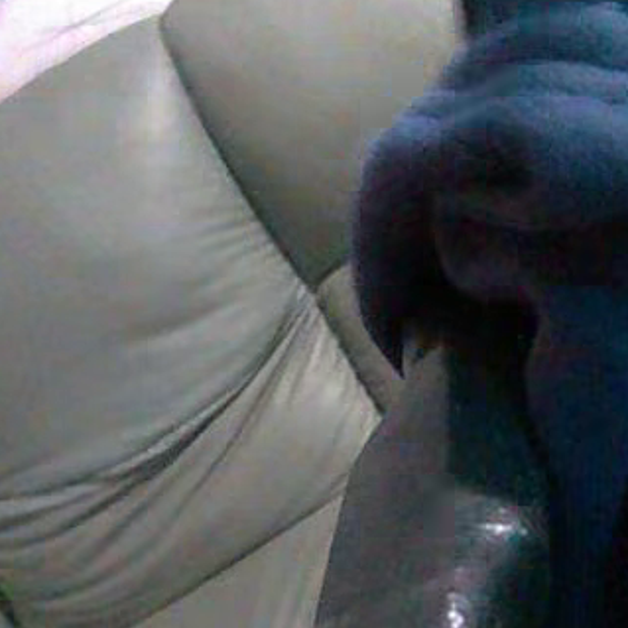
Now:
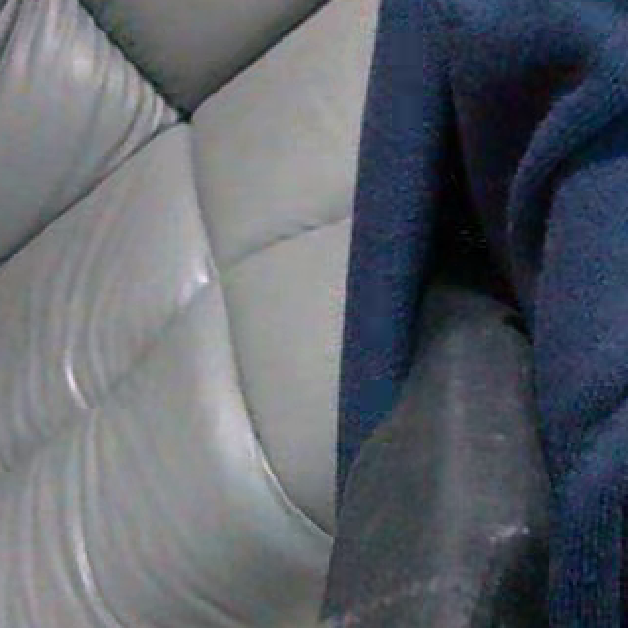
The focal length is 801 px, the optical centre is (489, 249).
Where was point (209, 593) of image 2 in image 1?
out of view
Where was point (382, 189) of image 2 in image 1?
moved
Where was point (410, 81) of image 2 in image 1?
moved
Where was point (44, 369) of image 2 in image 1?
out of view
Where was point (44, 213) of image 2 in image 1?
[271, 531]
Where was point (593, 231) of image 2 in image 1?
moved
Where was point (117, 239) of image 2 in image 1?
hidden
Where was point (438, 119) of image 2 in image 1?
moved
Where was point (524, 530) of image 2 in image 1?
on the gripper
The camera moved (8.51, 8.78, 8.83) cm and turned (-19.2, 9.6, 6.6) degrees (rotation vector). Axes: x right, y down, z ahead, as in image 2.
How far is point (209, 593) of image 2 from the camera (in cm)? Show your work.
Same point in image 1: out of view, so can't triangulate
Estimated depth ≈ 55.3 cm
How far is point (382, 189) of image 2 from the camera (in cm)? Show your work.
Same point in image 1: it moved, so can't triangulate
Estimated depth ≈ 8.2 cm
